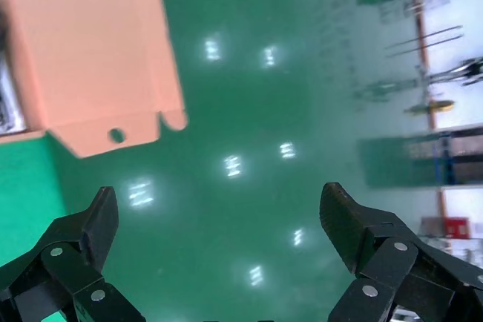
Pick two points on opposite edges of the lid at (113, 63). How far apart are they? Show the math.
Real size: about 23.2 cm
Edges: (17, 81), (172, 53)
Size in the image = sqrt((172 - 17)^2 + (81 - 53)^2) = 158 px
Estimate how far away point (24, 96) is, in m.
0.402
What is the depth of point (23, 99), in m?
0.406
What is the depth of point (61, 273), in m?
0.091
